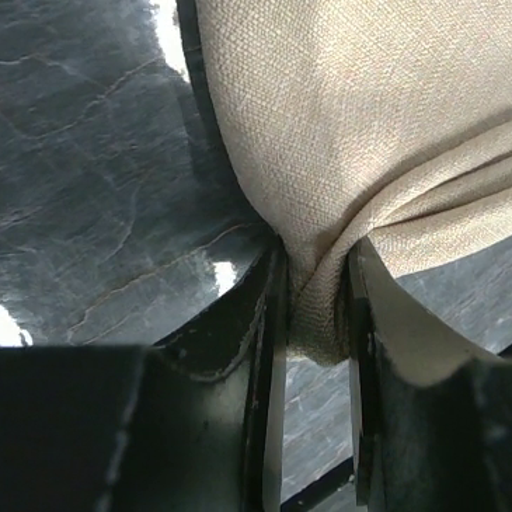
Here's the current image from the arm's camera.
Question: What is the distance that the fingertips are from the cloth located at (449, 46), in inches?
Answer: 2.6 inches

